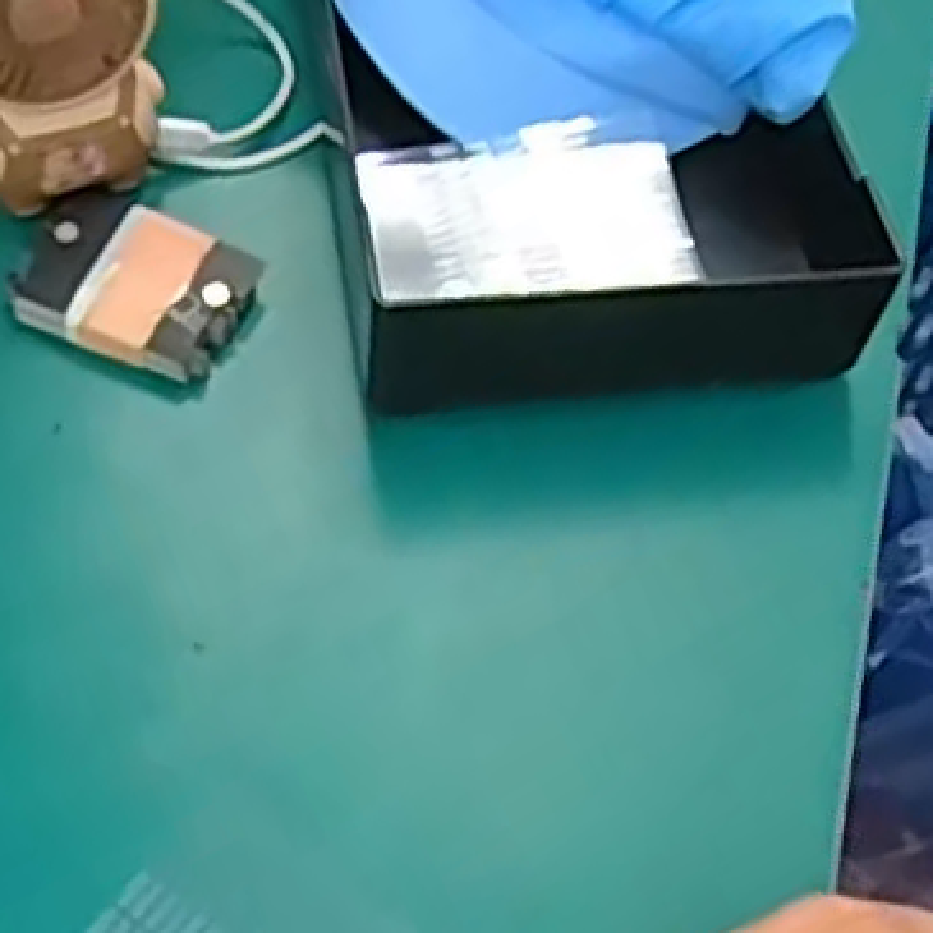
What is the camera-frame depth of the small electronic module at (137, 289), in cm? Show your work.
Edge pixels: (32, 241), (236, 339)
True size across the view ≈ 7.1 cm
Size in the image = √((236 − 32)² + (339 − 241)²) = 226 px
Focal length ≈ 1570 px
Distance from the camera = focal length × true size ÷ size in the image = 1570 × 7.1 ÷ 226 = 49.3 cm
